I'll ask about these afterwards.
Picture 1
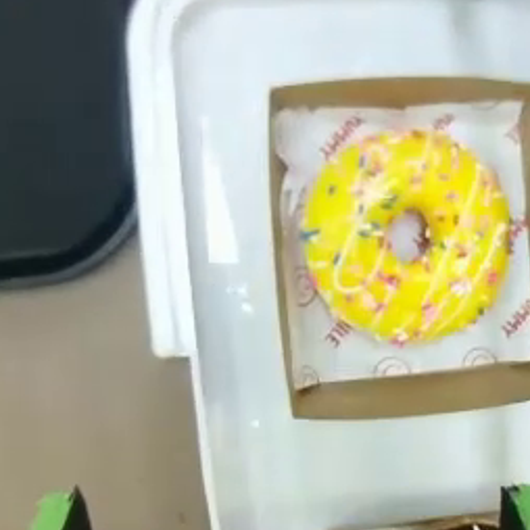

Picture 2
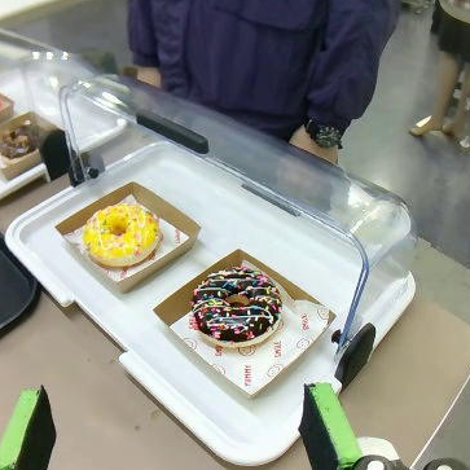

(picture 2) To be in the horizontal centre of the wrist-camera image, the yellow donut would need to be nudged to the right.
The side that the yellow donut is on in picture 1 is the right.
